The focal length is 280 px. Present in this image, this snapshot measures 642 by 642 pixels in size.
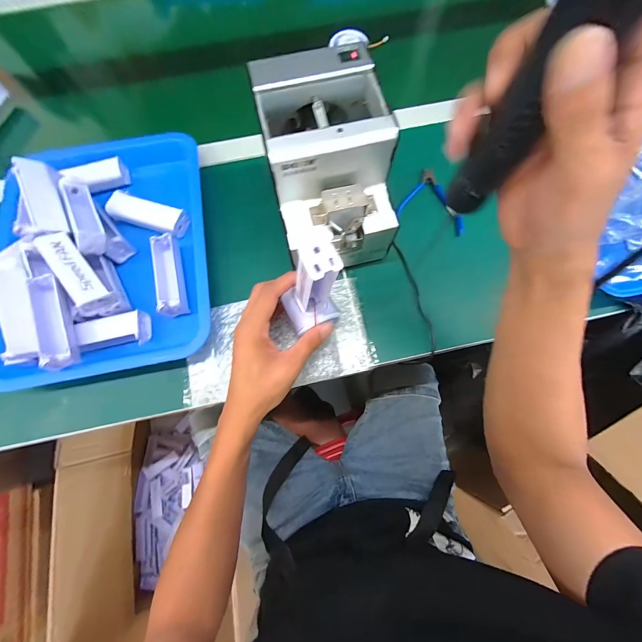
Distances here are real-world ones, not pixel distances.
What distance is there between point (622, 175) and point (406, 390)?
17.92 inches

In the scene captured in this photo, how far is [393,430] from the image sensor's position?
0.516 metres

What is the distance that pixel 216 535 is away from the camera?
0.290 meters

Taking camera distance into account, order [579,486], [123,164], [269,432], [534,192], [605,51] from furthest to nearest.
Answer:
[269,432]
[123,164]
[579,486]
[534,192]
[605,51]

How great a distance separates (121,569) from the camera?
68.4 cm

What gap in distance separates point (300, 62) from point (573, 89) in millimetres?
258

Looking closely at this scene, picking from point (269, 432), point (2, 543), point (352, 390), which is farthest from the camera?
point (352, 390)

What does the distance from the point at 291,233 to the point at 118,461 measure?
0.790 m

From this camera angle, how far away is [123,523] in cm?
70.9

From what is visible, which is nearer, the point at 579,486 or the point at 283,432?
the point at 579,486

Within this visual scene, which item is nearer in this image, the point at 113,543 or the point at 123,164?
the point at 123,164

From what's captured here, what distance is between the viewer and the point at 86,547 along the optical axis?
0.623m

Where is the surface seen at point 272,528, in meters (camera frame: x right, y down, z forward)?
(-0.071, 0.305, 0.418)

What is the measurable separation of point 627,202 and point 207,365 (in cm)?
59.6

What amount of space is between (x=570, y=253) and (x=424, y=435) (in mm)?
400

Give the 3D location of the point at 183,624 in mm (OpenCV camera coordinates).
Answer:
(-128, 281, 263)

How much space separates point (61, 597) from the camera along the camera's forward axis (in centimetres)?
56.7

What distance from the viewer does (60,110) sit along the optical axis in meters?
0.806

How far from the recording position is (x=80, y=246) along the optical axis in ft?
1.102

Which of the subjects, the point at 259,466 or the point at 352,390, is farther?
the point at 352,390

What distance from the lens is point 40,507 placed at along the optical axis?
2.175 ft

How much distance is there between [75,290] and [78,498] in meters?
0.600

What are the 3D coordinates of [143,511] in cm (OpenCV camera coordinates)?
(-51.2, 55.0, 82.0)
